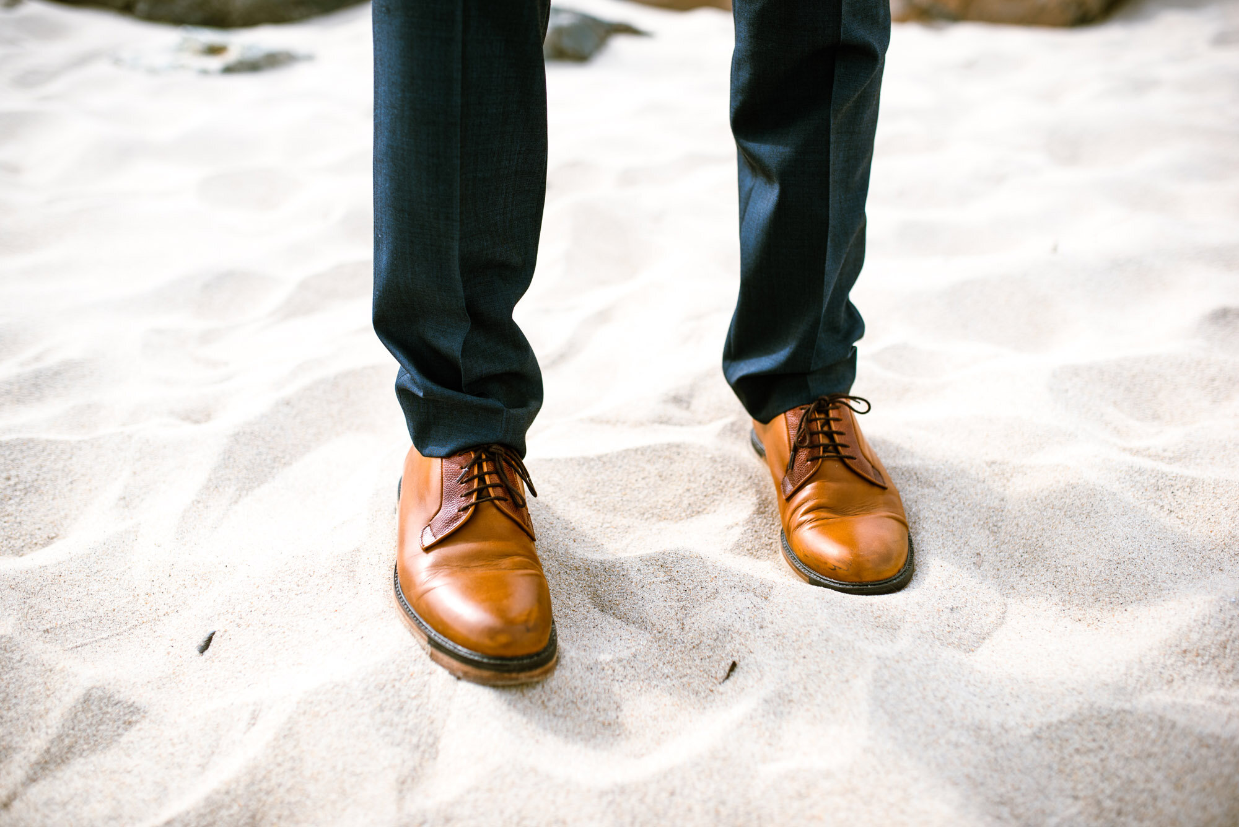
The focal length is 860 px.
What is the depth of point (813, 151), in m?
0.680
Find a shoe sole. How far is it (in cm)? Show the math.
Location: (826, 581)
Edges: (748, 442), (888, 593)
Span in the image = √((888 - 748)² + (593 - 442)²) = 206 px
Real span ≈ 16.4 cm
Depth = focal length · real span / span in the image = 860 · 16.4 / 206 = 68.5 cm
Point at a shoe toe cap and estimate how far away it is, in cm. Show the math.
Location: (492, 613)
Edges: (416, 608), (550, 617)
Span in the image = √((550 - 416)² + (617 - 608)²) = 134 px
Real span ≈ 9.3 cm
Depth = focal length · real span / span in the image = 860 · 9.3 / 134 = 59.7 cm
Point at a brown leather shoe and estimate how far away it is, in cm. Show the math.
Location: (472, 566)
Edges: (447, 457), (502, 685)
Span in the image = √((502 - 447)² + (685 - 457)²) = 235 px
Real span ≈ 17.2 cm
Depth = focal length · real span / span in the image = 860 · 17.2 / 235 = 62.9 cm
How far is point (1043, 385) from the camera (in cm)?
89.9
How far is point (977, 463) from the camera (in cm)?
81.5
